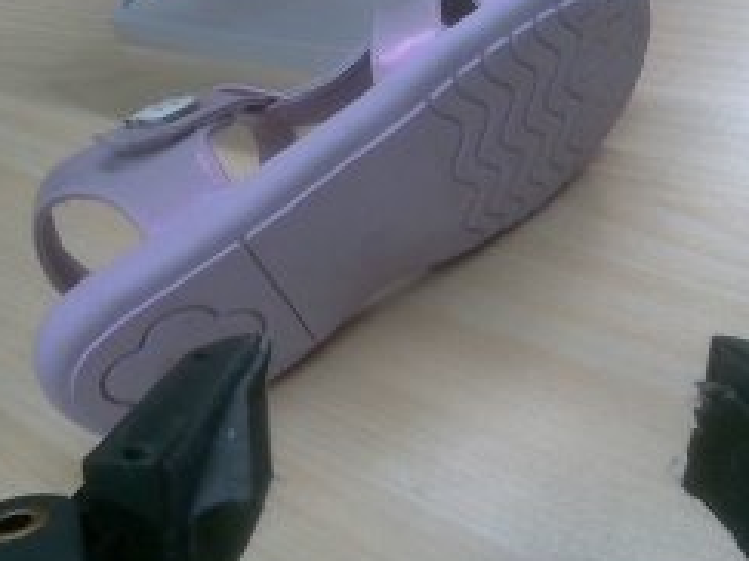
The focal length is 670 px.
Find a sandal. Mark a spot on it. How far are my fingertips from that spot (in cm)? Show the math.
Where the fingertips would meet: pixel (474, 368), depth: about 11.2 cm
Sandal: pixel (463, 115), depth: about 15.2 cm
Ahead = object depth - fingertip depth = 15.2 - 11.2 = 4.0 cm
Right of the fingertips: about 0.1 cm
Down from the fingertips: about -5.5 cm
Distance = sqrt(ahead^2 + right^2 + down^2) = sqrt(4.0^2 + 0.1^2 + (-5.5)^2) = 6.8 cm
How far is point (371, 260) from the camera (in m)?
0.167
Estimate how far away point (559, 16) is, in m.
0.152
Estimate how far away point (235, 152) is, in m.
0.251
